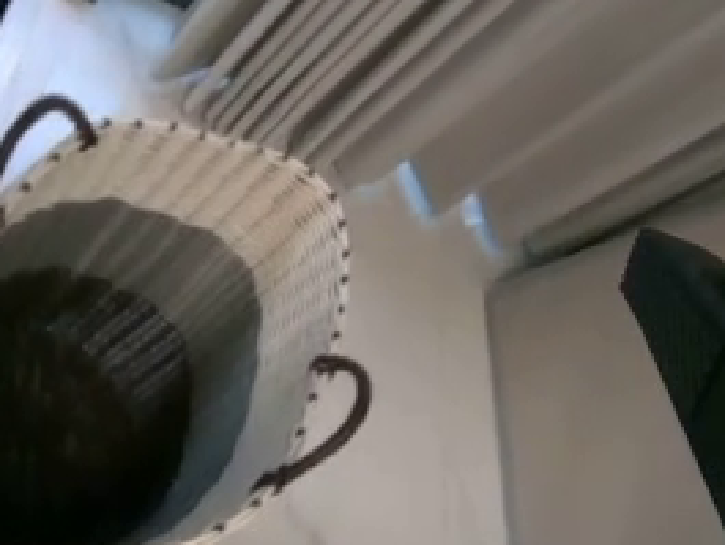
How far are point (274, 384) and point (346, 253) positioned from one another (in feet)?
0.50

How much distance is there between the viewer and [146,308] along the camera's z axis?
1.10 meters

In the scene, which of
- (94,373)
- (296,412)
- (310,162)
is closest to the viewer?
(296,412)

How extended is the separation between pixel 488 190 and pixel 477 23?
1.428ft

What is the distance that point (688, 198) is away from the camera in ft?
5.33

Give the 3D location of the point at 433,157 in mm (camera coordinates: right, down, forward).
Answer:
(116, -200, 1579)

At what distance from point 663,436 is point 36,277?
0.96 metres

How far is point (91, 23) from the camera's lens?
1.36 metres

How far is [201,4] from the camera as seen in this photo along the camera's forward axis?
1.33m

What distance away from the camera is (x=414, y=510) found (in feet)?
4.71

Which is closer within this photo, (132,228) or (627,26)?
(132,228)

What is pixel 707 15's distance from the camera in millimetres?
1320

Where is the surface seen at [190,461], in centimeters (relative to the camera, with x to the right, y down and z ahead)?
(-20.2, 22.0, 101.1)

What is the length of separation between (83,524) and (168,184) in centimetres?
45.2

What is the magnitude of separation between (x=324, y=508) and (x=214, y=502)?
530 millimetres

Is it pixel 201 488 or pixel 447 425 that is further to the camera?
pixel 447 425

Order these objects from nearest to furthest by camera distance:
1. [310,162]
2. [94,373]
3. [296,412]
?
1. [296,412]
2. [94,373]
3. [310,162]

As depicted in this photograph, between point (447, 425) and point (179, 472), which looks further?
point (447, 425)

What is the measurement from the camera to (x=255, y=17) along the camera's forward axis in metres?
1.29

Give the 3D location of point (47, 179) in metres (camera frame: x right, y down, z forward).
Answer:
(-0.296, -0.088, 0.798)

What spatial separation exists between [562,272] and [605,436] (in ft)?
1.00

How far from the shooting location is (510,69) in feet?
4.46

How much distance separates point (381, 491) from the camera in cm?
140.9
